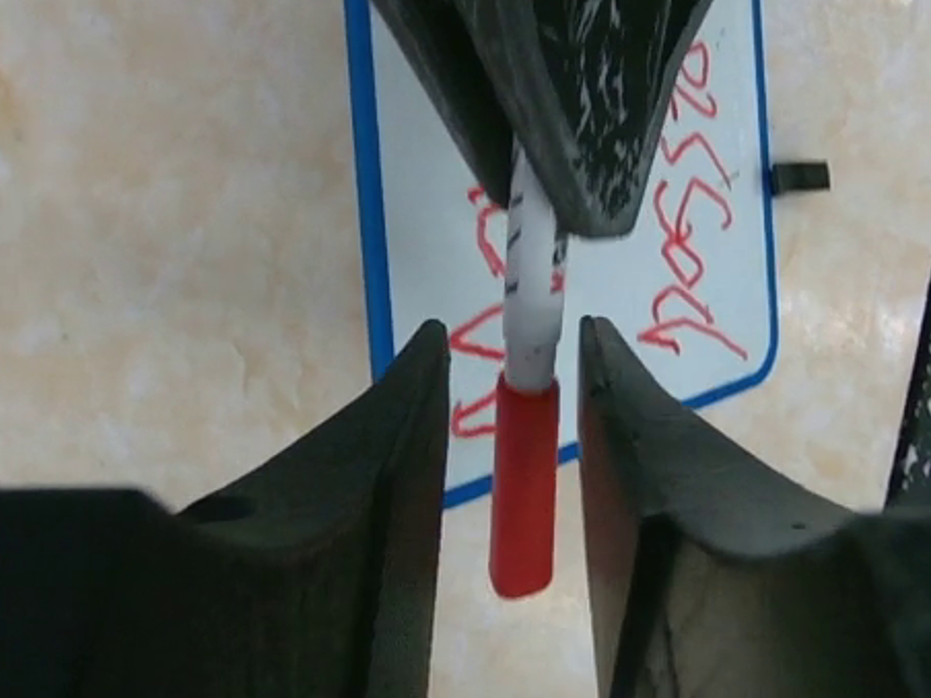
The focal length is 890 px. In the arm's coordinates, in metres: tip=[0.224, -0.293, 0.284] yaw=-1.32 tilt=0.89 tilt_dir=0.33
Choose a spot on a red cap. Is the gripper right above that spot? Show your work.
Red cap: at (528, 410)
Spot straight below the gripper: (515, 340)
Offset right in the picture ≈ 0.002 m
Offset up in the picture ≈ -0.012 m
Picture right, in the arm's axes = (cos(yaw), sin(yaw)) = (cos(-1.32), sin(-1.32)) = (0.248, -0.969)
Picture up, in the arm's axes = (-sin(yaw), cos(yaw)) = (0.969, 0.248)
Move = offset right × picture right + offset up × picture up = 0.002 × (0.248, -0.969) + (-0.012) × (0.969, 0.248) = (-0.011, -0.005) m
Goal = tip + move = (0.224, -0.293) + (-0.011, -0.005) = (0.213, -0.298) m
Length of the move = √((-0.011)² + (-0.005)²) = 0.012 m
Lined up (within 0.02 m)? 0.012 < 0.02, so yes
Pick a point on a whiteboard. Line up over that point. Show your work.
Whiteboard: at (678, 281)
Spot straight below the gripper: (515, 340)
Offset right in the picture ≈ 0.043 m
Offset up in the picture ≈ 0.001 m
Picture right, in the arm's axes = (cos(yaw), sin(yaw)) = (cos(-1.32), sin(-1.32)) = (0.248, -0.969)
Picture up, in the arm's axes = (-sin(yaw), cos(yaw)) = (0.969, 0.248)
Move = offset right × picture right + offset up × picture up = 0.043 × (0.248, -0.969) + 0.001 × (0.969, 0.248) = (0.012, -0.041) m
Goal = tip + move = (0.224, -0.293) + (0.012, -0.041) = (0.236, -0.334) m
Length of the move = √(0.012² + (-0.041)²) = 0.043 m
Already lined up (within 0.02 m)? 0.043 ≥ 0.02, so no
